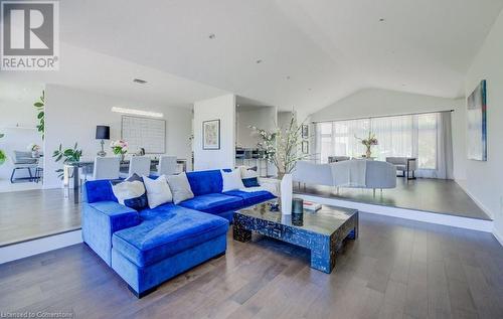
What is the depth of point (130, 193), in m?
2.525
